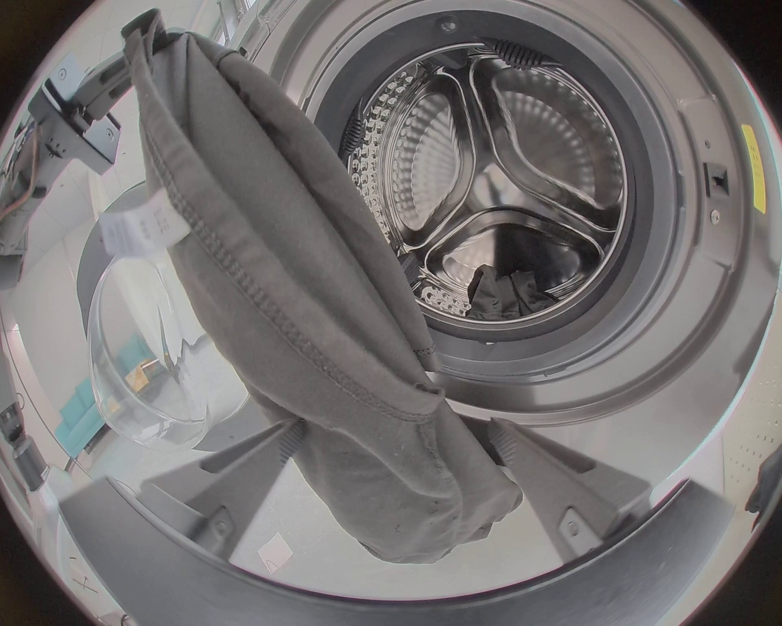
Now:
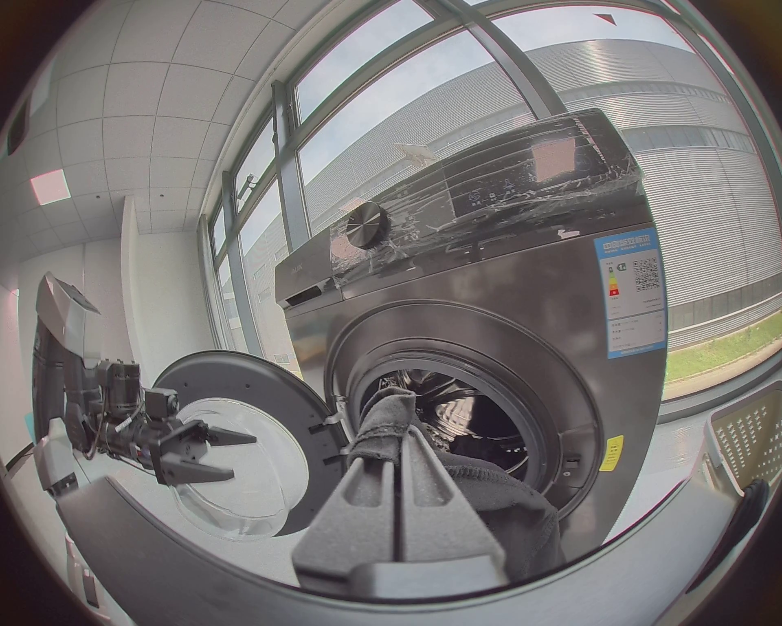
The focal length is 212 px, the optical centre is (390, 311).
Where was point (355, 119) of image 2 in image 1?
out of view
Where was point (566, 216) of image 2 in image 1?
out of view
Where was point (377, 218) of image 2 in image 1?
out of view
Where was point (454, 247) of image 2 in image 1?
out of view
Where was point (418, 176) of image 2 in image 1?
out of view
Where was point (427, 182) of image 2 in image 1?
out of view
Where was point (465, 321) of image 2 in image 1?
out of view
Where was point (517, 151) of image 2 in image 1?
out of view
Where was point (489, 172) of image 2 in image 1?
out of view
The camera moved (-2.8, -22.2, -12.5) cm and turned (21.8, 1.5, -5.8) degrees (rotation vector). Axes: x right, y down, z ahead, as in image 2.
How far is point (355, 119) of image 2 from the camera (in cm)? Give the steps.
In image 1: out of view, so can't triangulate
Estimated depth: about 100.5 cm
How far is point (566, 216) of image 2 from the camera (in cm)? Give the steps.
In image 1: out of view, so can't triangulate
Estimated depth: about 13.8 cm
